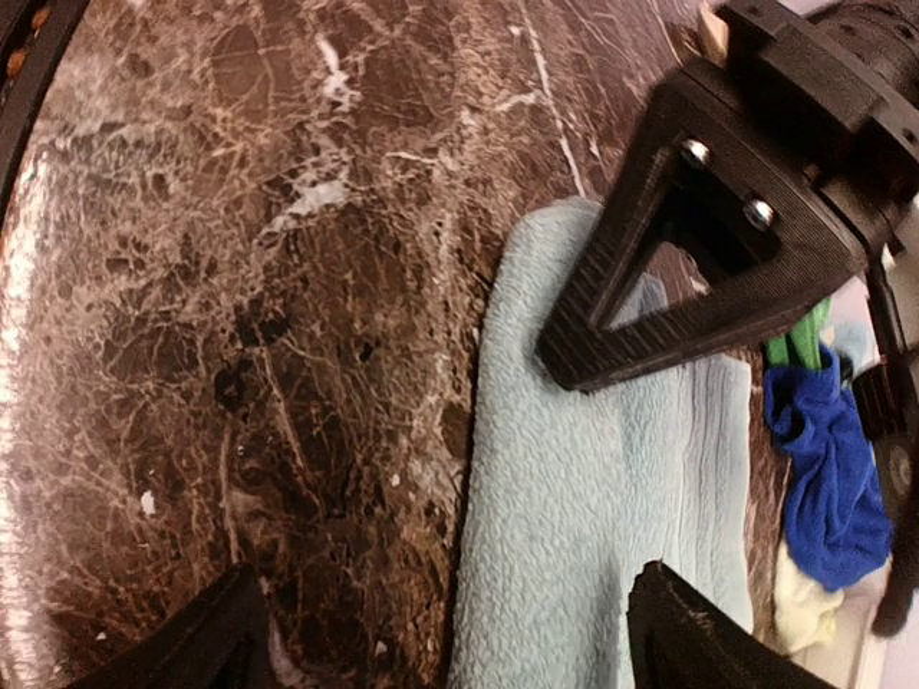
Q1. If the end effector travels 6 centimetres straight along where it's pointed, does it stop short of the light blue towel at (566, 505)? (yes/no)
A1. no

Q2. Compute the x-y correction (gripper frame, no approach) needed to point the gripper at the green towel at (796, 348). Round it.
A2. right: 24 centimetres and down: 4 centimetres

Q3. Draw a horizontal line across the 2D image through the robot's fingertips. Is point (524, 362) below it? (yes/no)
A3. no

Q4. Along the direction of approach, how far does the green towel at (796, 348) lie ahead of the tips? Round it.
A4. approximately 20 centimetres

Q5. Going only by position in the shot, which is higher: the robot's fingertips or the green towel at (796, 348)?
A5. the green towel at (796, 348)

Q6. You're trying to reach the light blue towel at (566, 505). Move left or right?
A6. right

